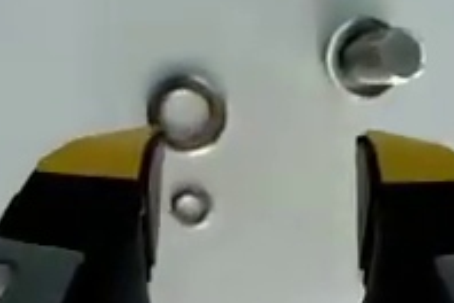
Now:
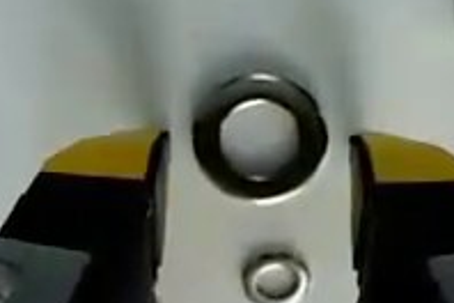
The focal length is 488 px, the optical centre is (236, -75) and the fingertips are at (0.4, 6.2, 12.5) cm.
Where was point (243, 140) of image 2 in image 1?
[175, 115]
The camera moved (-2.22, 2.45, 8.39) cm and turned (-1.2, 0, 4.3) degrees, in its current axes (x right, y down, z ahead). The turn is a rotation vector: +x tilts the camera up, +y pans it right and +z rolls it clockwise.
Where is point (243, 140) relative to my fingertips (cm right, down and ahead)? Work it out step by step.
In image 1: (175, 115)
Lens distortion: too large to triangulate
Depth by eye: about 12.1 cm
Right of the camera: about 0.2 cm
Down from the camera: about 5.7 cm
From the fingertips = (right, down, depth) - fingertips = (0.2, 5.7, 12.1) - (0.4, 6.2, 12.5) = (-0.2, -0.5, -0.4) cm
Is that point where the fingertips would close? yes
